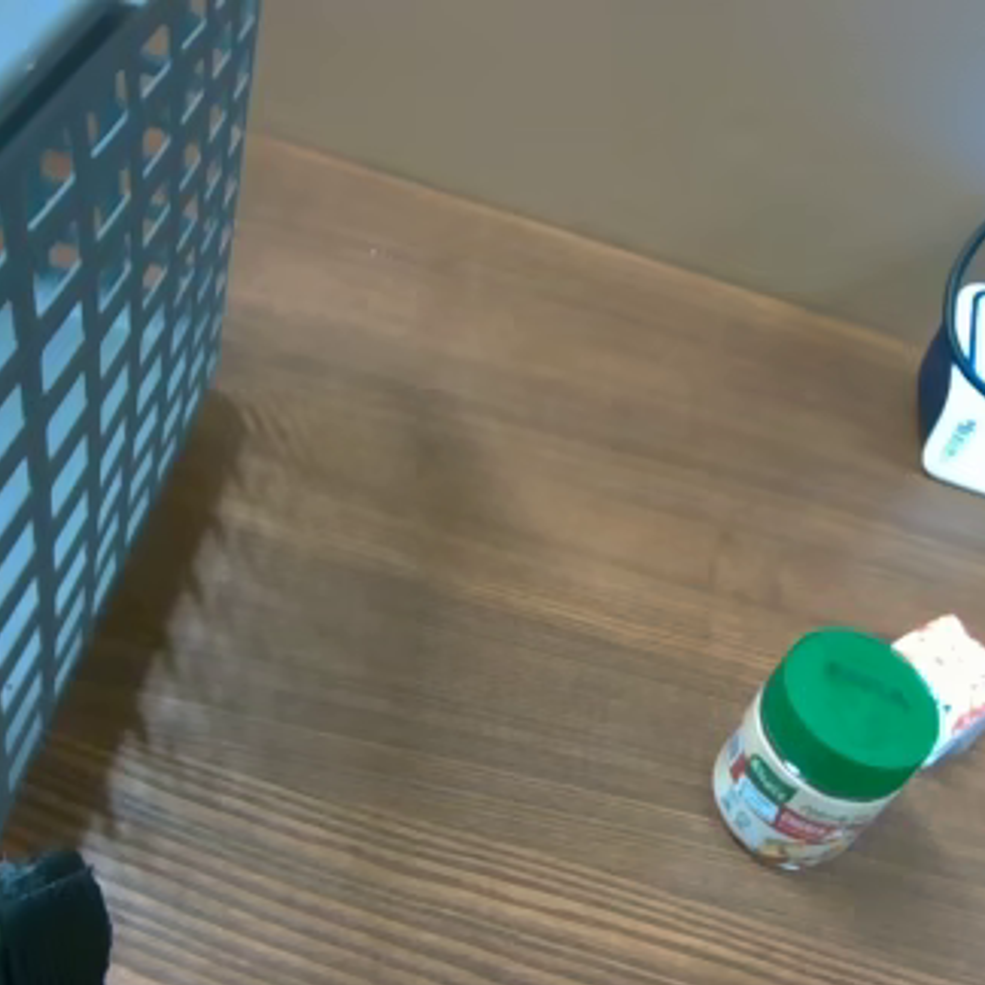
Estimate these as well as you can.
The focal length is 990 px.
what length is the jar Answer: about 0.101 metres
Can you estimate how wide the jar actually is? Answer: about 0.061 metres
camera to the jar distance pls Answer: about 0.360 metres
